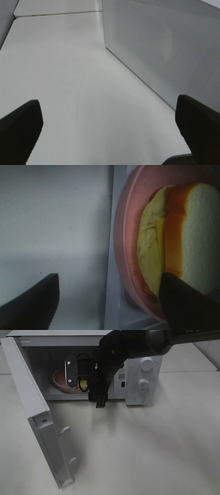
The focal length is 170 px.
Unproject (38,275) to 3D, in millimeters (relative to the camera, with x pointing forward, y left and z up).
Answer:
(205, 84, -41)

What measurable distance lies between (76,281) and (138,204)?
0.129 metres

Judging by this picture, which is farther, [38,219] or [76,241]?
[76,241]

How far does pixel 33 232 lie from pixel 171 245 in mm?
161

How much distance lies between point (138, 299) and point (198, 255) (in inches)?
3.61

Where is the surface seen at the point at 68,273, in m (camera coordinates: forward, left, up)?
(0.225, 0.055, -0.043)

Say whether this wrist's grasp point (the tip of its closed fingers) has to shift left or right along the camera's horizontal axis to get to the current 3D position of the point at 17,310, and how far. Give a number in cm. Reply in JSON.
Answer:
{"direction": "left", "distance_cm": 3.9}

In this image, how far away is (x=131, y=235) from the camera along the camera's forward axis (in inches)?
7.98

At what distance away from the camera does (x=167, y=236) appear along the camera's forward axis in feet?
0.670

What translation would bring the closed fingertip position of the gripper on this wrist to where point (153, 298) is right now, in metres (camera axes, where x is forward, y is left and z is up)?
(0.084, -0.051, -0.037)

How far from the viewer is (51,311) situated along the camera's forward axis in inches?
4.09

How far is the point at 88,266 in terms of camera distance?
9.49 inches

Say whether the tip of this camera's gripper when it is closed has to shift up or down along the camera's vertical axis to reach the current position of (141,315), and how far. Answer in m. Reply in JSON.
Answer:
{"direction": "down", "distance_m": 0.068}

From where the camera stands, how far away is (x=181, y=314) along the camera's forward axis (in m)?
0.093

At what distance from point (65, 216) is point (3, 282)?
0.329ft

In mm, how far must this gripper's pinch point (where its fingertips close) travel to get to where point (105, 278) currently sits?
139

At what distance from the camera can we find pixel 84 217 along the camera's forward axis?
23.4cm

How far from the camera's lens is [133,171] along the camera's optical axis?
204mm

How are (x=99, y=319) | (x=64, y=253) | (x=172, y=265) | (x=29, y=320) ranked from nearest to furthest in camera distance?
1. (x=29, y=320)
2. (x=172, y=265)
3. (x=64, y=253)
4. (x=99, y=319)

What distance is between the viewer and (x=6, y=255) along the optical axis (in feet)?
0.610

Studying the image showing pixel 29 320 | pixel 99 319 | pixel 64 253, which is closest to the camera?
pixel 29 320

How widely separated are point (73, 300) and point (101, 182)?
0.553ft

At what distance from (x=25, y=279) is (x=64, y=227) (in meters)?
0.075

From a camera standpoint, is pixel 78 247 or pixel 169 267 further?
pixel 78 247

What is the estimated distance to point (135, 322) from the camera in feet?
0.734

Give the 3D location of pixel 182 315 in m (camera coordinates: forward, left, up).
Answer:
(0.091, -0.038, -0.039)
